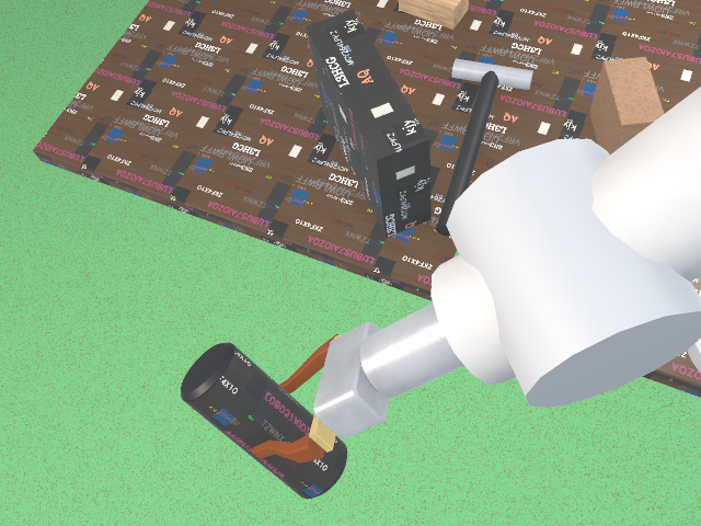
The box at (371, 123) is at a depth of 2.7 feet.
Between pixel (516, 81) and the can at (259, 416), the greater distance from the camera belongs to pixel (516, 81).
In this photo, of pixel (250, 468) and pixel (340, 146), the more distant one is pixel (250, 468).
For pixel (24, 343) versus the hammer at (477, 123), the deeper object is pixel (24, 343).
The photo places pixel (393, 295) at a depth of 5.8 feet.
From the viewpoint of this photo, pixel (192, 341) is 5.7 feet away.
